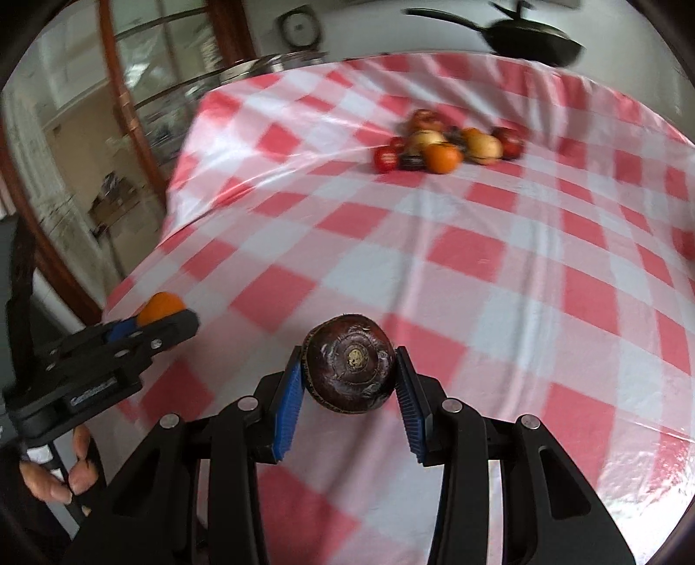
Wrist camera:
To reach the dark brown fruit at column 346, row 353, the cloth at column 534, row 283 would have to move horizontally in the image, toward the left.
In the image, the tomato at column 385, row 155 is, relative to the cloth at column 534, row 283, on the left.
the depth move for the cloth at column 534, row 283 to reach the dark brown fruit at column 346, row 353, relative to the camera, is closer
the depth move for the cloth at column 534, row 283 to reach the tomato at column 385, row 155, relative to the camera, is farther
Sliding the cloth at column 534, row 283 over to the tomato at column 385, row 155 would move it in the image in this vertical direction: up.
